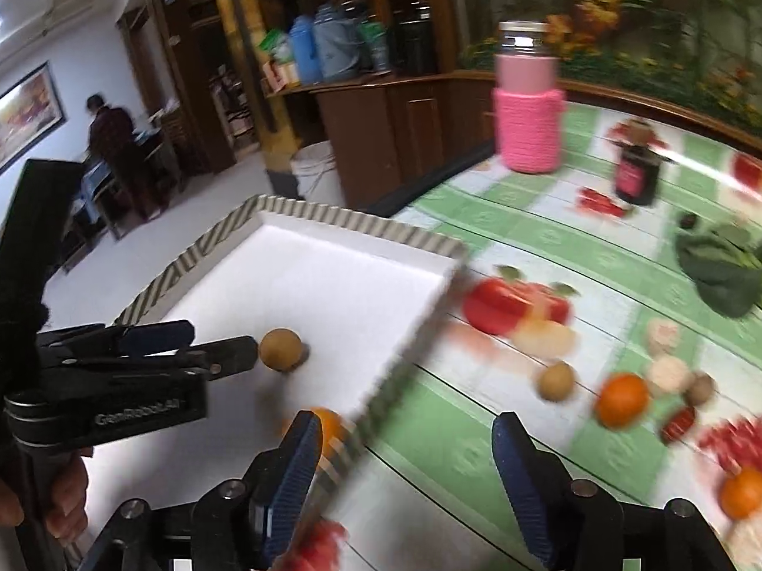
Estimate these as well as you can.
How wide is the brown round fruit from the gripper's point of view? 0.029 m
Which one is farther, camera-wise: the pink-sleeved jar at (x=527, y=108) or the brown round fruit? the pink-sleeved jar
How far do you reckon the pink-sleeved jar at (x=527, y=108) is from the small dark jar at (x=637, y=171)? 0.136 m
